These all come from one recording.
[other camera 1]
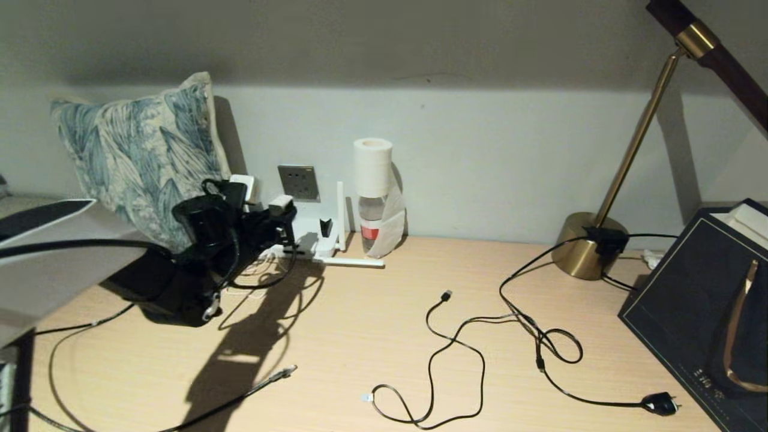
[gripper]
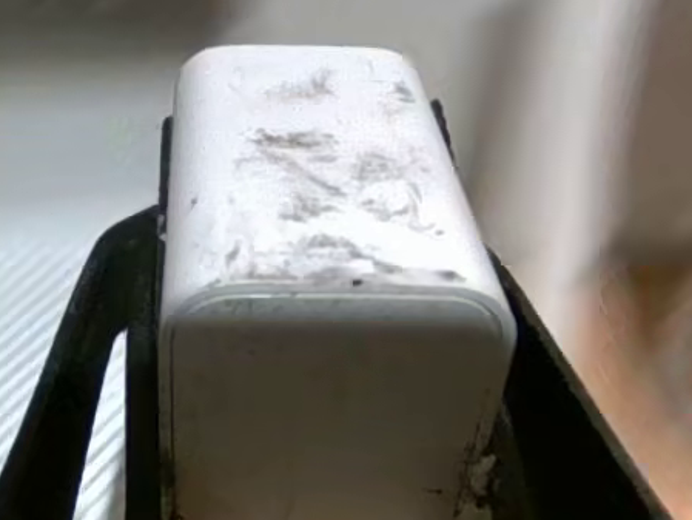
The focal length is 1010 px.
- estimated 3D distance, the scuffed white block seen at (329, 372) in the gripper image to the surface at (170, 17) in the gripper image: 7.5 inches
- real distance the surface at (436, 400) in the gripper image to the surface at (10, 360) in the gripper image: 8.7 inches
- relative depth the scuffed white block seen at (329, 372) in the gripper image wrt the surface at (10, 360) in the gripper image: -7.7 inches
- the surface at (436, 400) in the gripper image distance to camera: 4.0 inches
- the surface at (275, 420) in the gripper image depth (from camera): 3.9 inches
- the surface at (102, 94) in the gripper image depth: 11.0 inches
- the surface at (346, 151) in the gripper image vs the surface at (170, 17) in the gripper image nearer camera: The surface at (346, 151) in the gripper image
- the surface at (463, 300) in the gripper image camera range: 3.7 inches
